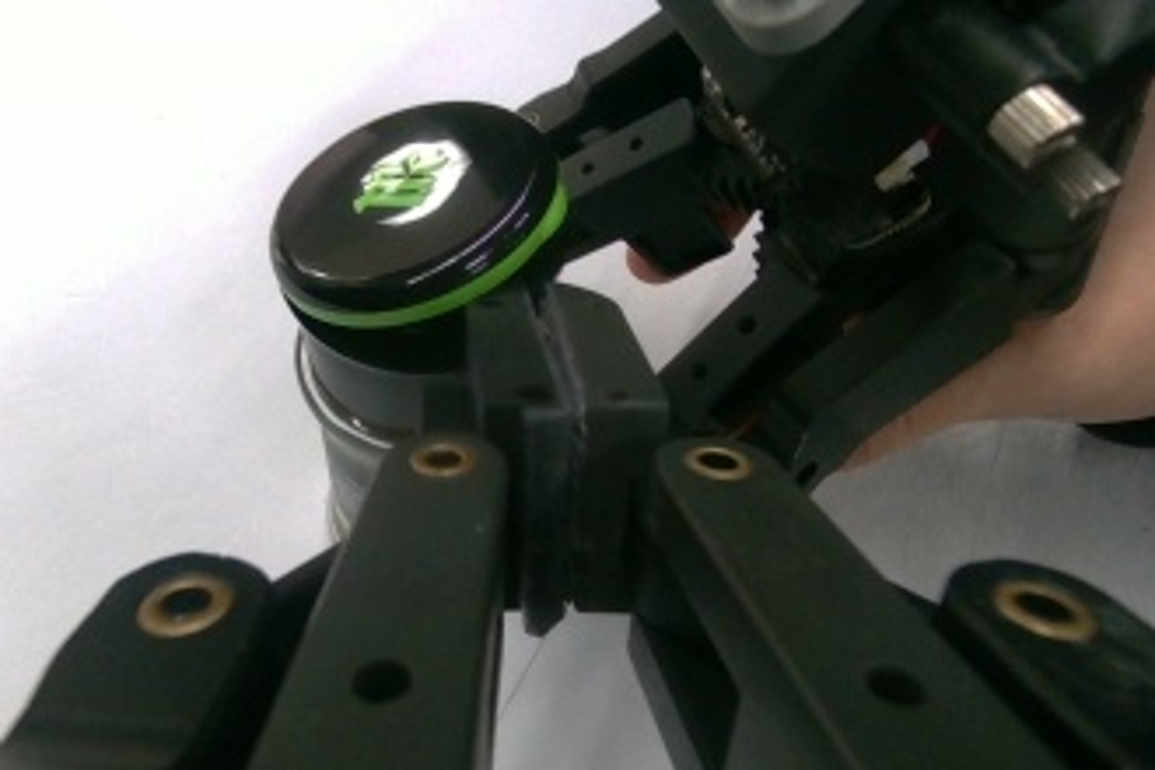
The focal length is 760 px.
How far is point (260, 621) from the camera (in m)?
0.06
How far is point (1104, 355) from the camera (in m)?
0.13
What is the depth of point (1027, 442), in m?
0.23
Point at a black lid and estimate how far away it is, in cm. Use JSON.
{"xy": [418, 215], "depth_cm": 10.3}
